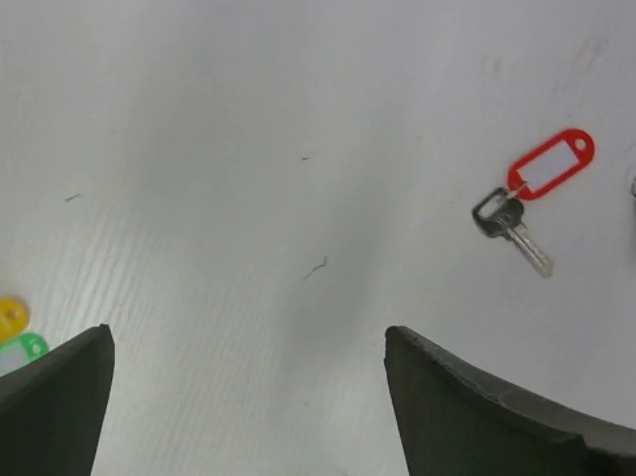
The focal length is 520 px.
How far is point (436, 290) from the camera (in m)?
0.267
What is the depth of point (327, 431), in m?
0.271
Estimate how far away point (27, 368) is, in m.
0.109
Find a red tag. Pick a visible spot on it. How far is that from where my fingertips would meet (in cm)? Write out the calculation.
Where the fingertips would meet: at (248, 336), depth ≈ 14.9 cm
Red tag: at (564, 154), depth ≈ 26.2 cm
Ahead = object depth - fingertip depth = 26.2 - 14.9 = 11.3 cm
Right of the fingertips ≈ 16.1 cm
Down from the fingertips ≈ -8.0 cm
Total distance = √(ahead² + right² + down²) = √(11.3² + 16.1² + (-8.0)²) = 21.2 cm
